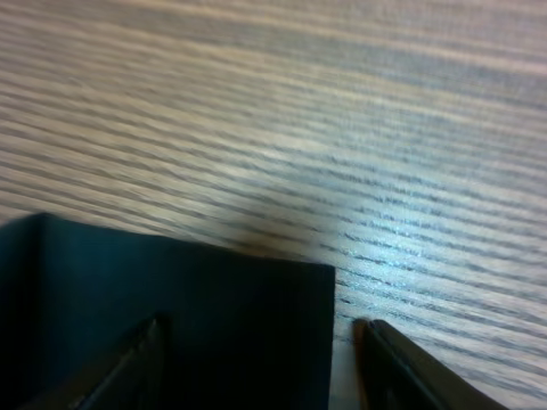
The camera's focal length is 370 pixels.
Find the depth of the point at (384,222). Tell me briefly.
Answer: 10.8 centimeters from the camera.
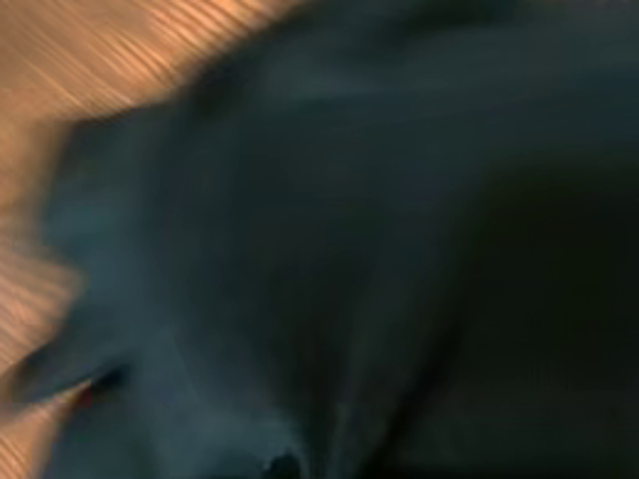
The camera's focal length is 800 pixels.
Find the depth of the point at (148,458). Tell me briefly.
Answer: 40.8 centimeters from the camera.
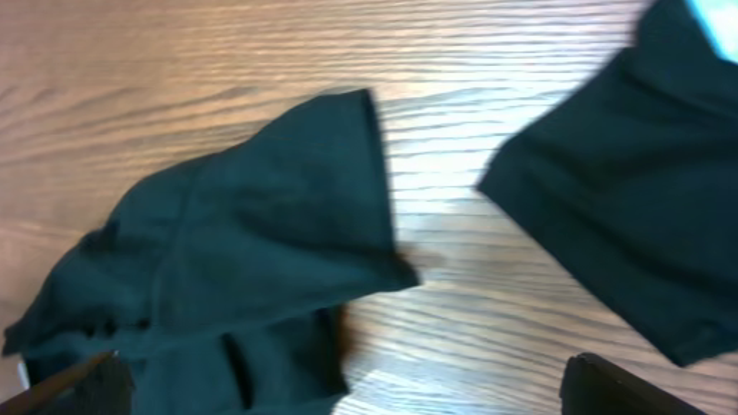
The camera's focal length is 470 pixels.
Find the depth of the point at (705,76). Tell me briefly.
Answer: 23.5 centimeters from the camera.
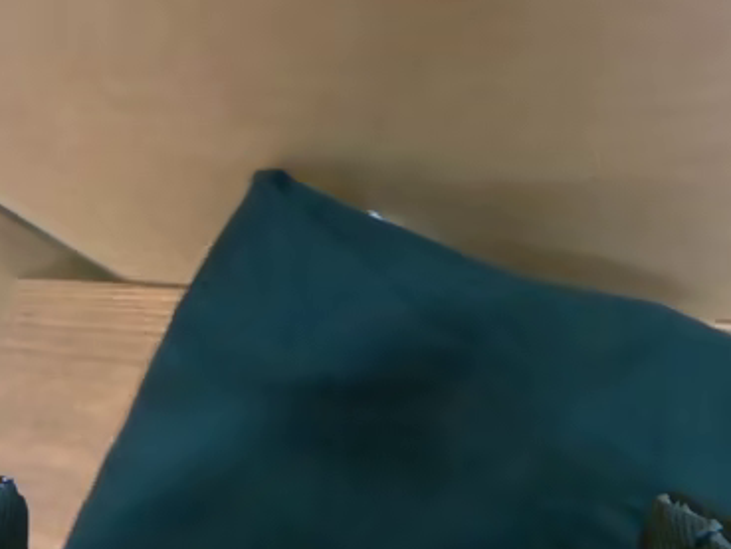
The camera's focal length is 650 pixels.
Find the depth of the point at (547,123). Tell me briefly.
Answer: 18.7 centimeters from the camera.
